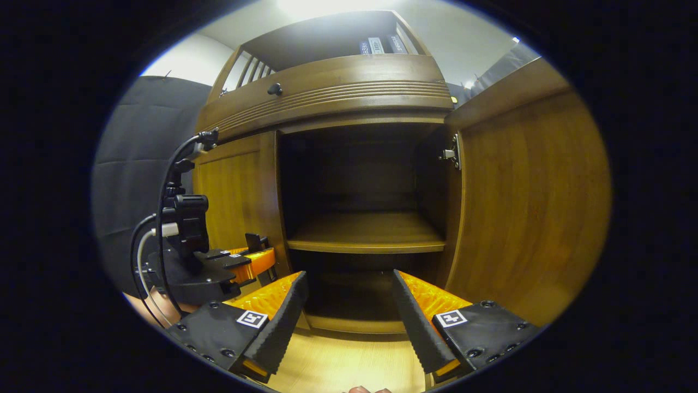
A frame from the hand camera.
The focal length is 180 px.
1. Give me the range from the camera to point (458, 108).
It's roughly 16.4 centimetres from the lens.
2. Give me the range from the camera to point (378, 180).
It's roughly 56.5 centimetres from the lens.
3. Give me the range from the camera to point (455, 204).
It's roughly 21.9 centimetres from the lens.
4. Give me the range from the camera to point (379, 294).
It's roughly 46.6 centimetres from the lens.
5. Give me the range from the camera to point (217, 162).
It's roughly 27.7 centimetres from the lens.
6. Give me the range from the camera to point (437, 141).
It's roughly 27.4 centimetres from the lens.
